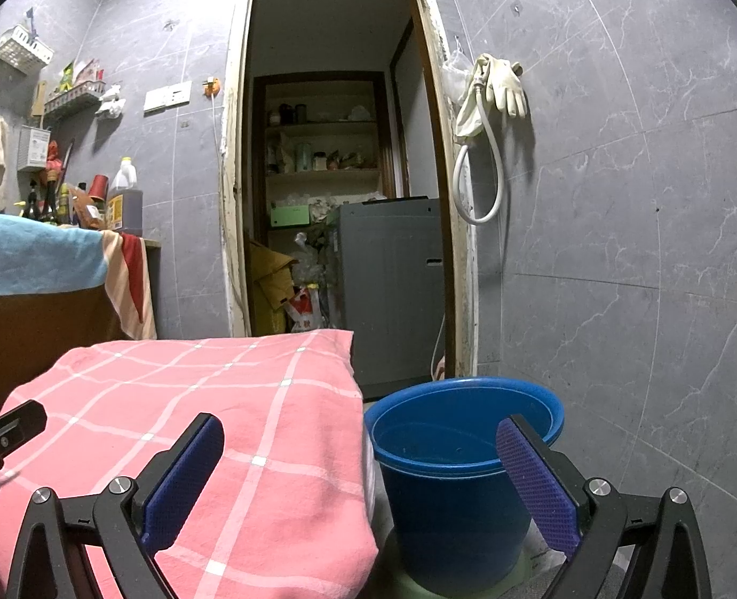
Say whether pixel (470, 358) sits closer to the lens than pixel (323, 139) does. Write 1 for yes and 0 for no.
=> 1
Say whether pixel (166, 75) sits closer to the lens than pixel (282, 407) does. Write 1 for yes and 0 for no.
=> 0
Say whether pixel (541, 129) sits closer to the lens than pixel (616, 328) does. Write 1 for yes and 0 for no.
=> 0
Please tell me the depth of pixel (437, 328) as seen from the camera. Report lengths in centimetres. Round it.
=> 141 centimetres
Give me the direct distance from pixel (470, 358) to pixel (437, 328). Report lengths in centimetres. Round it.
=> 38 centimetres
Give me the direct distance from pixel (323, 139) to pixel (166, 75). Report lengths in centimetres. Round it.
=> 145 centimetres
